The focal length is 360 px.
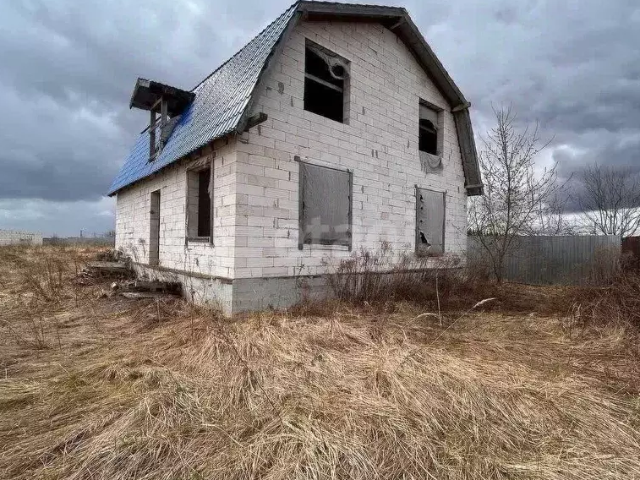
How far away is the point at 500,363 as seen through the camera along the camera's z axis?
3.93m

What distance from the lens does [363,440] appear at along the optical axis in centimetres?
248

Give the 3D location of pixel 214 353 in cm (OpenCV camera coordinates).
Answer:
(-124, 136, 440)

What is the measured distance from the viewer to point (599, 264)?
8970 mm

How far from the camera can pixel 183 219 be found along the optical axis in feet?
28.4

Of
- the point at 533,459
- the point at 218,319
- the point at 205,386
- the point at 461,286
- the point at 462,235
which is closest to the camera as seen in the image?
the point at 533,459

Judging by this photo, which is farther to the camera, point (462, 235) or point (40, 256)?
point (40, 256)

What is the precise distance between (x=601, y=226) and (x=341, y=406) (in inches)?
959

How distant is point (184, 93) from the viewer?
9776mm

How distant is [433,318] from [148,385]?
478 cm

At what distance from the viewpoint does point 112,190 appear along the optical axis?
42.8 ft

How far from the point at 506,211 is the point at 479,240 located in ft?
4.44

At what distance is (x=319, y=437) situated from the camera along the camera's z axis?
2499mm

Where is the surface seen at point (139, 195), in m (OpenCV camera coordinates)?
(-5.62, -1.39, 11.74)

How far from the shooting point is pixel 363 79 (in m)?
8.57

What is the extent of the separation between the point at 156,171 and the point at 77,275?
471 centimetres

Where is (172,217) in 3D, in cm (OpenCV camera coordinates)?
(-366, -56, 929)

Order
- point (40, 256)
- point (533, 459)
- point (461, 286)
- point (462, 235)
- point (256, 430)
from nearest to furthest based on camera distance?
point (533, 459) < point (256, 430) < point (461, 286) < point (462, 235) < point (40, 256)

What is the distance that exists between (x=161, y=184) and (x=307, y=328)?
6854 millimetres

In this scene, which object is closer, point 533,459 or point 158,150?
point 533,459

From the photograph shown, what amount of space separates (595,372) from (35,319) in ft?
28.3

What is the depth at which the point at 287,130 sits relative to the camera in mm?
7200

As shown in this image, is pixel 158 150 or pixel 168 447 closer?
pixel 168 447
